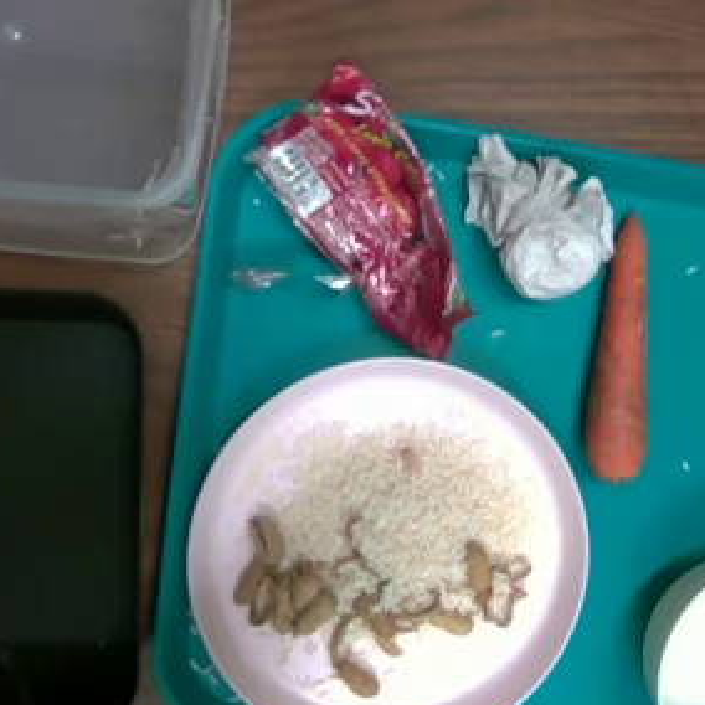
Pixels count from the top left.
Question: In a y-up frame laid over the photo, is the y component of the offset vector from the red wrapper toward the carrot negative or positive?
Answer: Negative.

Question: Of the carrot or the red wrapper, which would a right-moving sweep hit last?
Answer: The carrot.

Question: If the robot collected items in top-down order as shown in the photo, which of the carrot or the red wrapper would be collected later?
Answer: The carrot.

Question: If the robot was trying to centre the carrot, did its aim overshoot to the left?
Answer: Yes.

